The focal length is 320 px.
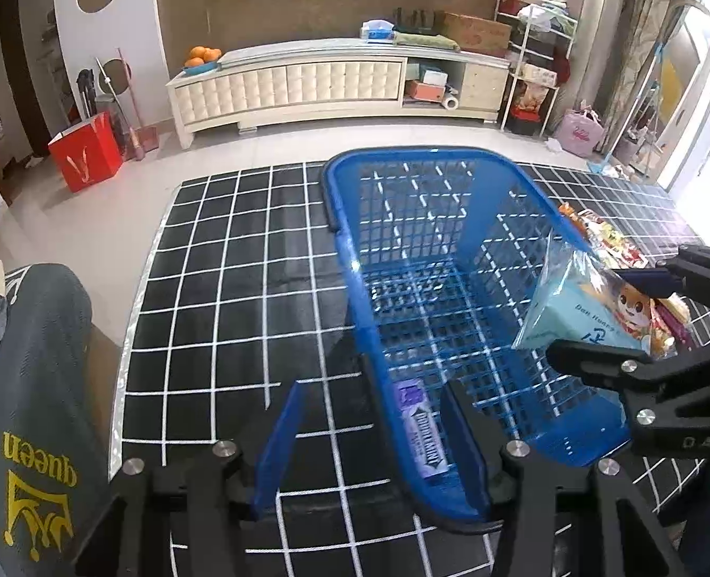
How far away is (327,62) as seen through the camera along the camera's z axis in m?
1.163

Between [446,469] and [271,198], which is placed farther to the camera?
[271,198]

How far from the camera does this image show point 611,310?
119mm

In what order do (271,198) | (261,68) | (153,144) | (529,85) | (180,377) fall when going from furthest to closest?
(153,144), (529,85), (261,68), (271,198), (180,377)

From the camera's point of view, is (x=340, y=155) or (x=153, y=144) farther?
(x=153, y=144)

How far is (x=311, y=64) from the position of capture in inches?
45.58

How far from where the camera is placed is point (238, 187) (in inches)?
16.31

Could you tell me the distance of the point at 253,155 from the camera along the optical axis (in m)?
1.255

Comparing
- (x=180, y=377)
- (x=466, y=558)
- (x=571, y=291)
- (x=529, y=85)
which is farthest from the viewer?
(x=529, y=85)

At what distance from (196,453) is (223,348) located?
97 mm

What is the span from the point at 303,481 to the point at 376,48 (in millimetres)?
1523

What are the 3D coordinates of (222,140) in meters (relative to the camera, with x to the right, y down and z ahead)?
(-0.645, -0.717, 1.357)

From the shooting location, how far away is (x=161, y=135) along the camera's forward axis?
58.36 inches

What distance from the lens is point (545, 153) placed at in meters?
1.387

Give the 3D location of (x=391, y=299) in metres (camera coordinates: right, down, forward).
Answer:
(0.035, 0.010, 0.305)

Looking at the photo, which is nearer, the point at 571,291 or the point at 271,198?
the point at 571,291

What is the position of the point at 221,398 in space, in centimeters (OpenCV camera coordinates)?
(-11.1, 9.0, 24.0)

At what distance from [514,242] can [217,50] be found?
1572 millimetres

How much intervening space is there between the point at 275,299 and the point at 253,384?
0.086 m

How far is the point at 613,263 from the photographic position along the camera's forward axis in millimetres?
293

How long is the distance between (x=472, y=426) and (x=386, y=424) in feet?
0.140

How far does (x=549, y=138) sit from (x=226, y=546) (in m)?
2.036

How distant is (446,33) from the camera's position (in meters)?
1.211
